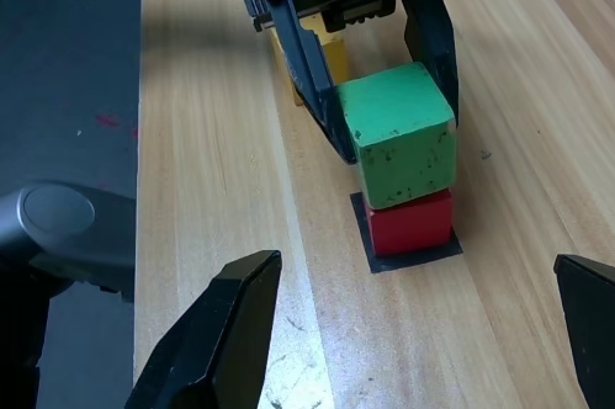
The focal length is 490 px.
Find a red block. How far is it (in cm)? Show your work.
Location: (415, 224)
Edges: (369, 230), (451, 217)
Size in the image = √((451 - 369)² + (230 - 217)²) = 83 px
Real size ≈ 4.1 cm
Depth = focal length · real size / size in the image = 490 · 4.1 / 83 = 24.2 cm
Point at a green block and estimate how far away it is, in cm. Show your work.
Location: (397, 111)
Edges: (388, 70), (419, 196)
Size in the image = √((419 - 388)² + (196 - 70)²) = 130 px
Real size ≈ 5.7 cm
Depth = focal length · real size / size in the image = 490 · 5.7 / 130 = 21.5 cm
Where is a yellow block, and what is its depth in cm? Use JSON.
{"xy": [333, 43], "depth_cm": 29.8}
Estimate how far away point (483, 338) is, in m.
0.23
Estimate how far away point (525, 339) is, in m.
0.23
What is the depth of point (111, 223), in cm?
45.9
